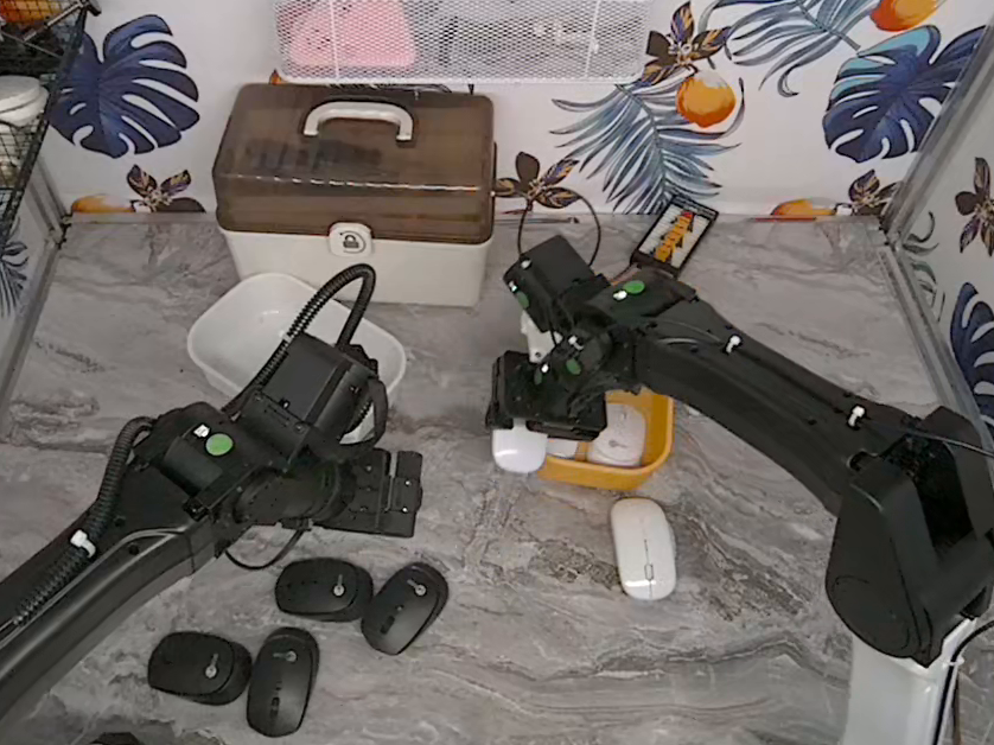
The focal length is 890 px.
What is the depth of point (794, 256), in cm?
120.6
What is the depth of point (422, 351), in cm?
109.5
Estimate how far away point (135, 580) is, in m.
0.486
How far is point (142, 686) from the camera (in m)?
0.844
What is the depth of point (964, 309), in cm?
112.9
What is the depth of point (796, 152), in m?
1.177
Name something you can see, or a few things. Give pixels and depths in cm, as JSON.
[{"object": "pink triangle card", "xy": [358, 25], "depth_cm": 88.5}]
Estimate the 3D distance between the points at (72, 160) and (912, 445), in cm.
106.1
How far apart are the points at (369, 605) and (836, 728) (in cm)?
45.1
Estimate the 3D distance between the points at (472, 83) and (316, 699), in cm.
72.7
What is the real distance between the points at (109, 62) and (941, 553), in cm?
99.1
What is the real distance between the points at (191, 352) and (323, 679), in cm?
38.4
